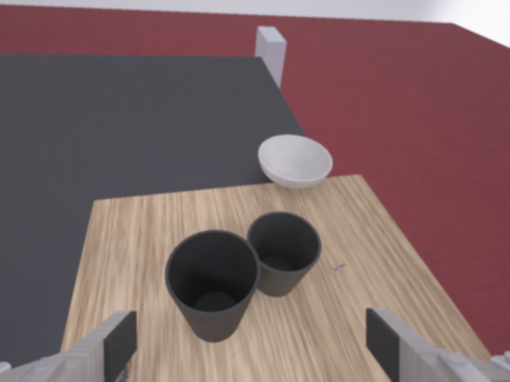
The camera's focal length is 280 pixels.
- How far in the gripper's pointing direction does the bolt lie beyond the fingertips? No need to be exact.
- around 259 millimeters
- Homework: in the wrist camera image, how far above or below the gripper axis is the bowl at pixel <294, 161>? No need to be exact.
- up: 102 millimeters
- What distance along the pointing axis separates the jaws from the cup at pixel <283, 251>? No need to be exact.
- around 253 millimeters
